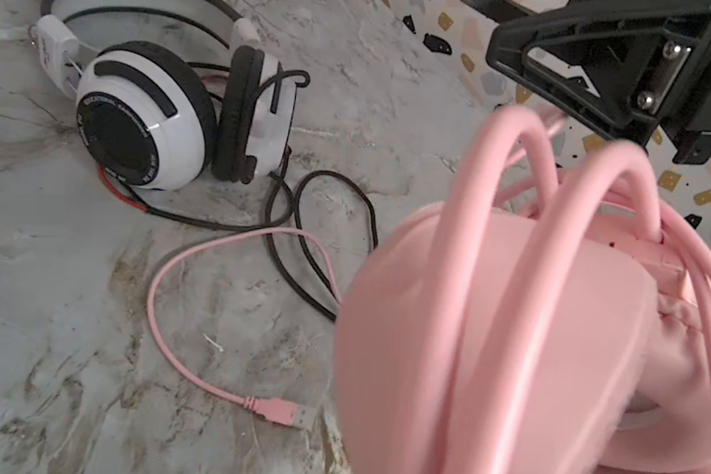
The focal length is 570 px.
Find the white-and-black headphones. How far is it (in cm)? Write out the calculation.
Location: (154, 132)
Edges: (38, 47), (291, 124)
Span in pixels = sqrt((291 - 38)^2 + (124 - 47)^2) = 264 px
Real span ≈ 19.3 cm
Distance from the camera = focal length * real span / span in pixels = 570 * 19.3 / 264 = 41.7 cm
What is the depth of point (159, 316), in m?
0.402
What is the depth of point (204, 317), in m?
0.418
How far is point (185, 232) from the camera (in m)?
0.446
